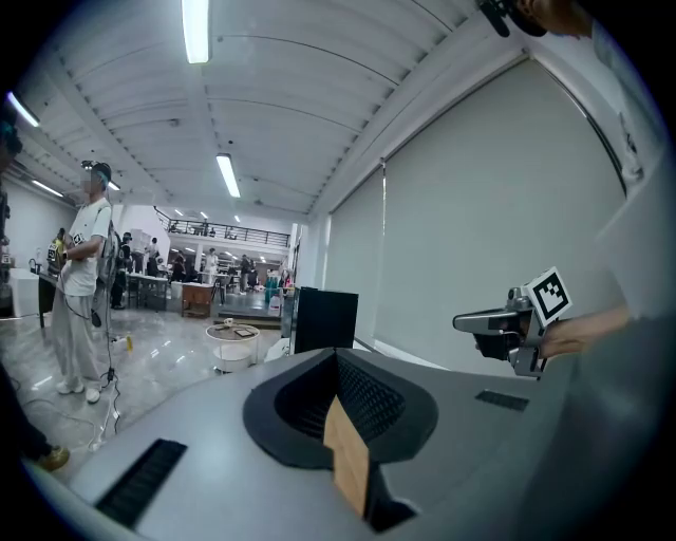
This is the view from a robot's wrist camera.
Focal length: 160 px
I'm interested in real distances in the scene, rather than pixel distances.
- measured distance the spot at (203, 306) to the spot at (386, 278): 3.88 meters.
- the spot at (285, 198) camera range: 3.25 meters.
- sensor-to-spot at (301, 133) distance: 1.60 meters.
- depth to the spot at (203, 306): 3.00 meters.
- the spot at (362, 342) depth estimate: 1.73 meters.
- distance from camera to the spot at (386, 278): 1.45 meters.
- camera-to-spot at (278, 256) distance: 4.58 meters.
